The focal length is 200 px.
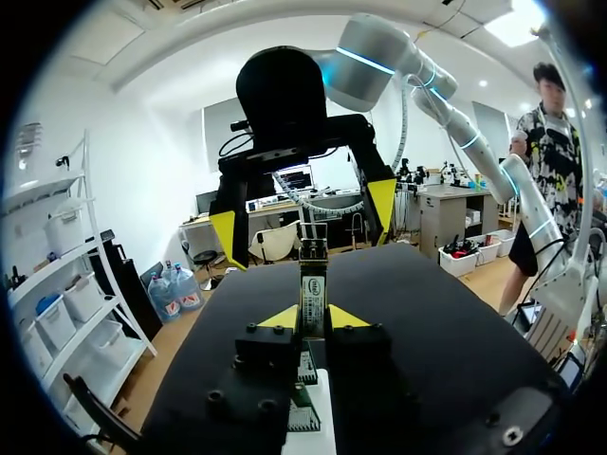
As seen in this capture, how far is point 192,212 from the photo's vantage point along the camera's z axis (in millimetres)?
2753

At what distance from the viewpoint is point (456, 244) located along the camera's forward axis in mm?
1627

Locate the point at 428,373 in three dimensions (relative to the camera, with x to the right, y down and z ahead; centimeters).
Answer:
(17.7, 21.7, 21.0)

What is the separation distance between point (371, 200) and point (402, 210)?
2.91 metres

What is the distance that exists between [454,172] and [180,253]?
4.12 meters

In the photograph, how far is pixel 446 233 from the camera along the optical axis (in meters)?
1.68

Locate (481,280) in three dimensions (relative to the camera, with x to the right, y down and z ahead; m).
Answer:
(1.585, 0.456, 1.335)

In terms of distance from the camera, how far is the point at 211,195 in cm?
293.2

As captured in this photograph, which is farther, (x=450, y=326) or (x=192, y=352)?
(x=192, y=352)

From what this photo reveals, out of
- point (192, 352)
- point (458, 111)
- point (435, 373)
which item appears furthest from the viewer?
point (458, 111)

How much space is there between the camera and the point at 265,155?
157mm

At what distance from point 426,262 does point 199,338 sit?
2.134 feet

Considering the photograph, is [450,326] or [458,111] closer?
[450,326]

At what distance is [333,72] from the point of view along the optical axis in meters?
0.23

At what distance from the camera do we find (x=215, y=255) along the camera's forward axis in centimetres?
210.4

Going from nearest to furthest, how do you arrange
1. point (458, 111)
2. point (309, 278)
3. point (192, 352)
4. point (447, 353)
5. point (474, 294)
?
point (309, 278), point (447, 353), point (192, 352), point (474, 294), point (458, 111)

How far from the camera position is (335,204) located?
2825 millimetres

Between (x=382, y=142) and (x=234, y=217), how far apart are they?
3.20 metres

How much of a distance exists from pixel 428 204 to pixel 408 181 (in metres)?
0.38

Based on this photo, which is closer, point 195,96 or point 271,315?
point 271,315

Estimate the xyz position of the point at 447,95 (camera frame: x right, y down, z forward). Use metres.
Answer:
(0.390, -0.396, 0.375)

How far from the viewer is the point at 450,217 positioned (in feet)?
5.38

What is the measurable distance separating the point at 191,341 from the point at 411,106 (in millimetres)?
3747
